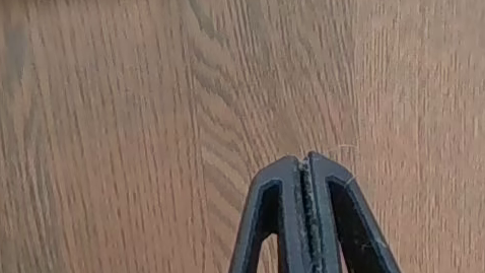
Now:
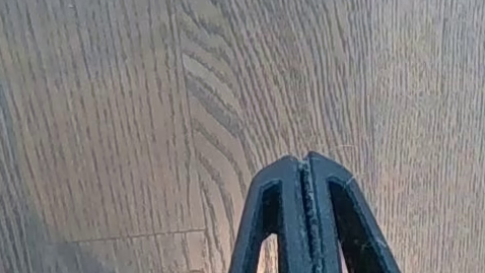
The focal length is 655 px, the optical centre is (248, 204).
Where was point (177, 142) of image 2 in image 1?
[194, 221]
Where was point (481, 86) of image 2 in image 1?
[454, 173]
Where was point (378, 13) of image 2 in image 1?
[364, 113]
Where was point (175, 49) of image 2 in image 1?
[195, 142]
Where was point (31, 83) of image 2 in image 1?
[74, 170]
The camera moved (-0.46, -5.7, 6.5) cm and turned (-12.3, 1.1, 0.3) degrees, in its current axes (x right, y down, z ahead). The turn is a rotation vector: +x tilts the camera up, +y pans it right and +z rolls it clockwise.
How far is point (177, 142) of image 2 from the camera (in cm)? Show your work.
Same point in image 1: (194, 221)
Lens distortion: small
Without the rotation = (194, 221) rotated by (12.3, -1.1, -0.3) degrees = (180, 79)
Disparity in y = 79 − 142 = -63 px
Pixels from centre = 79 − 204 = -125 px
Depth = (focal length × move down − pixels from centre × move ahead) / disparity = (655 × (-5.7) − (-125) × 6.5) / (-63) = (-3733.5 − (-812.5)) / (-63) = -2921 / (-63) = 46.4 cm
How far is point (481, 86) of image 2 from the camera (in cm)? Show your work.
Same point in image 1: (454, 173)
Lens distortion: small
Without the rotation = (454, 173) rotated by (12.3, -1.1, -0.3) degrees = (446, 28)
Disparity in y = 28 − 86 = -58 px
Pixels from centre = 28 − 204 = -176 px
Depth = (focal length × move down − pixels from centre × move ahead) / disparity = (655 × (-5.7) − (-176) × 6.5) / (-58) = (-3733.5 − (-1144)) / (-58) = -2589.5 / (-58) = 44.6 cm
